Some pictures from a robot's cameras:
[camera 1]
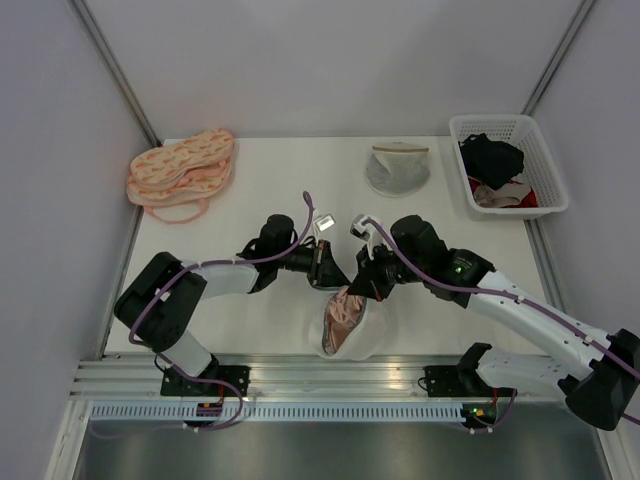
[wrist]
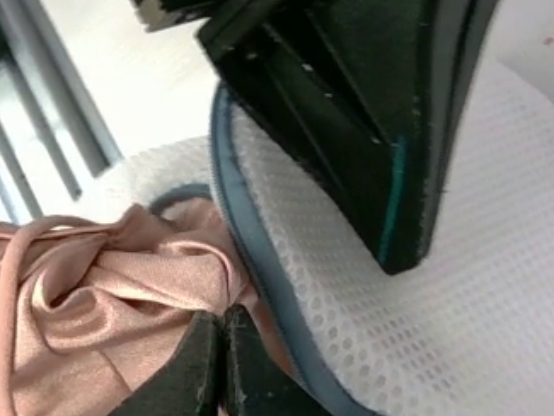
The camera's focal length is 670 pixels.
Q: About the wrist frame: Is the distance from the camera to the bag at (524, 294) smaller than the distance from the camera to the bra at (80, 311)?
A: Nope.
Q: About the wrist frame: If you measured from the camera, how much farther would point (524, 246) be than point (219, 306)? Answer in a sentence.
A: The distance from the camera to point (524, 246) minus the distance to point (219, 306) comes out to 6.8 cm.
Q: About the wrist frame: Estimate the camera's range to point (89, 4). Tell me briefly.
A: The camera sees point (89, 4) at a depth of 38.2 cm.
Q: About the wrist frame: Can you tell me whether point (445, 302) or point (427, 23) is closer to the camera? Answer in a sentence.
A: Point (445, 302) and point (427, 23) differ in depth, and the closer of them is point (427, 23).
